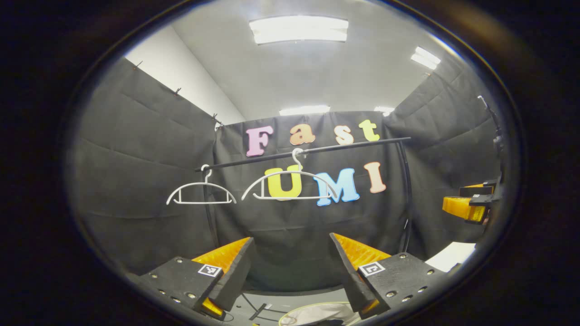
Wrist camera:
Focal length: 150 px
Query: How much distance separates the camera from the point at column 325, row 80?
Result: 214.6 cm.
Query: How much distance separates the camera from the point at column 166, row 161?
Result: 72.8 cm.
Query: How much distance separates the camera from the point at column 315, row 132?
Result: 126.5 cm.
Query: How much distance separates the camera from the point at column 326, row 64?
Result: 175.6 cm.
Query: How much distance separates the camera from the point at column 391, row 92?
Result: 194.2 cm.
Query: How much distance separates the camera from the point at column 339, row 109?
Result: 285.3 cm.
